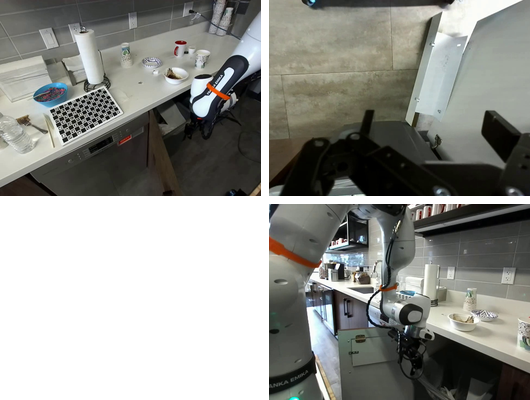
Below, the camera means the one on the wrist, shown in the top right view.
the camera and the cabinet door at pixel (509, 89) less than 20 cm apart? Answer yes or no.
No
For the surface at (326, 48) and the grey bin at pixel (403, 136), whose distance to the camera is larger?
The surface at (326, 48)
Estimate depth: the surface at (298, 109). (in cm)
82.8 cm
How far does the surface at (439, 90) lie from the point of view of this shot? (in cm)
76.5 cm
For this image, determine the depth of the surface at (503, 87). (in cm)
43.7 cm
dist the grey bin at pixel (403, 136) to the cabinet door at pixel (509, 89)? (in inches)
13.6 in
